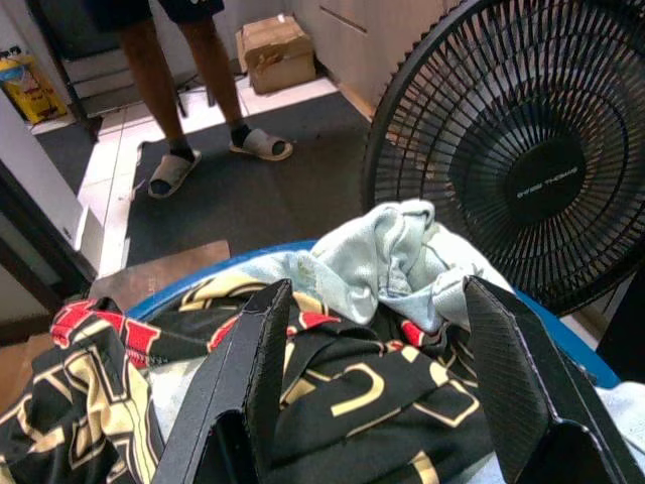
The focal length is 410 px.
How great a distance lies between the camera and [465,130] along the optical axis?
1.139ft

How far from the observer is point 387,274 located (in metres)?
0.26

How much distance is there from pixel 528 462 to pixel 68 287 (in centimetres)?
114.9

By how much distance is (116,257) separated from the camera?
3.610 ft

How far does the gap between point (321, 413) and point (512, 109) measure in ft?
0.98

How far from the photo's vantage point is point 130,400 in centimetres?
17.0

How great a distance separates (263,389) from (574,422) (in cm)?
5.4

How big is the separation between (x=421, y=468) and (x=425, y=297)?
3.95 inches

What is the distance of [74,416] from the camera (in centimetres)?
17.6

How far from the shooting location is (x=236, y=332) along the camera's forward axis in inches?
3.42

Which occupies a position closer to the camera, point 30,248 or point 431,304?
point 431,304

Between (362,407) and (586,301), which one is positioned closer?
(362,407)

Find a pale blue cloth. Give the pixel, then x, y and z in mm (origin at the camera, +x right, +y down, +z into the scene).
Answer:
[403, 253], at (49, 7, 255)

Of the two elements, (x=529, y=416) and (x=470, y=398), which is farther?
(x=470, y=398)

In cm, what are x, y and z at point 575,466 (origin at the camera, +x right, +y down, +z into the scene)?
(4.2, 3.7, 6.9)

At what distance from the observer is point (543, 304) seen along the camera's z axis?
1.451ft

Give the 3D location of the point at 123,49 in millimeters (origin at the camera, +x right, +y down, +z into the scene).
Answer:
(-550, -529, 1127)

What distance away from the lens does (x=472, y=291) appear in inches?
4.31
